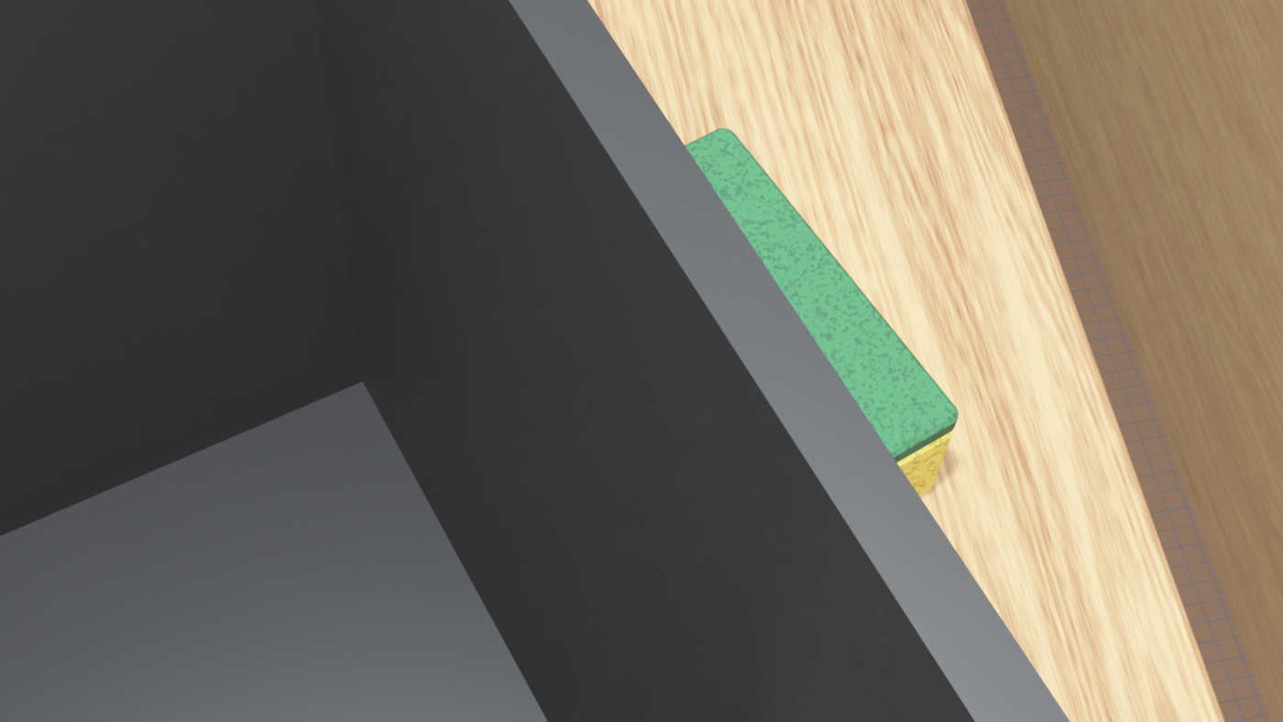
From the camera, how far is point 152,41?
366 mm

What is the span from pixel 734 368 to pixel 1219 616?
3.551ft

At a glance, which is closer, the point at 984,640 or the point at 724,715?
the point at 984,640

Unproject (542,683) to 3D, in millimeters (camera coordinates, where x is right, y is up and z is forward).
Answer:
(-20, -67, 441)

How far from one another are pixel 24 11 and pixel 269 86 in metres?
0.056

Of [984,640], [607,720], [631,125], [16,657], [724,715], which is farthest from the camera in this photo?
[16,657]

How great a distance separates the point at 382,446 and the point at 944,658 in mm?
271

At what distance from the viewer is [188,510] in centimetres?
47.4

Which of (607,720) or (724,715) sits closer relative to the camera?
(724,715)

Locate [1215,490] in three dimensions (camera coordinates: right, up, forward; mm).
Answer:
(341, -77, 1268)

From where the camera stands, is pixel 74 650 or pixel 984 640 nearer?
pixel 984 640

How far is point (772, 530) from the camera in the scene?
0.263 metres

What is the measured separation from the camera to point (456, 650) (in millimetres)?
460

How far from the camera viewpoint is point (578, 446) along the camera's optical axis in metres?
0.333

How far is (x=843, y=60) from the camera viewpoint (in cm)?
55.2

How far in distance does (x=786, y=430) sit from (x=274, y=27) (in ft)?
0.564

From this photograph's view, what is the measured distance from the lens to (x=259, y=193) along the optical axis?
1.363 feet

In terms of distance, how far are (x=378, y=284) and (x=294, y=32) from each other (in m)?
0.065

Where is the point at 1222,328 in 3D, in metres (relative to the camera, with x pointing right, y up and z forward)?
(0.333, 0.019, 1.224)

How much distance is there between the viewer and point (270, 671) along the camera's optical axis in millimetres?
456

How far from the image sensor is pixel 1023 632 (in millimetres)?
472

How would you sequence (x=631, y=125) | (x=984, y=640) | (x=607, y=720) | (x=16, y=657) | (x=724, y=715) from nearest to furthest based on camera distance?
(x=984, y=640) → (x=631, y=125) → (x=724, y=715) → (x=607, y=720) → (x=16, y=657)

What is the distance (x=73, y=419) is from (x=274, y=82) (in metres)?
0.099
